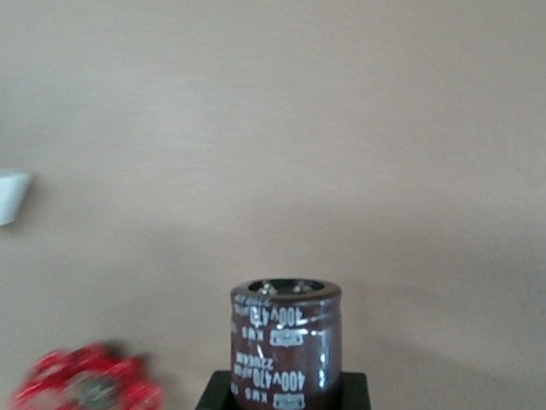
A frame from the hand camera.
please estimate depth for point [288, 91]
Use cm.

Maybe 22.3 cm.

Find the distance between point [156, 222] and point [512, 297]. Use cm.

Close to 15.4 cm.

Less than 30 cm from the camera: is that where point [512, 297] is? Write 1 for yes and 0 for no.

1

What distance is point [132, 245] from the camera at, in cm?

Approximately 23.3 cm.

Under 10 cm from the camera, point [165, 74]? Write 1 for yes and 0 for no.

0

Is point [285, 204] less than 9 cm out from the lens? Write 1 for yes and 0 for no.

0

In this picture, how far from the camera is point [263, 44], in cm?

Point [263, 44] sits about 22.4 cm away.

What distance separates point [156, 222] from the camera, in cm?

It's about 23.2 cm away.

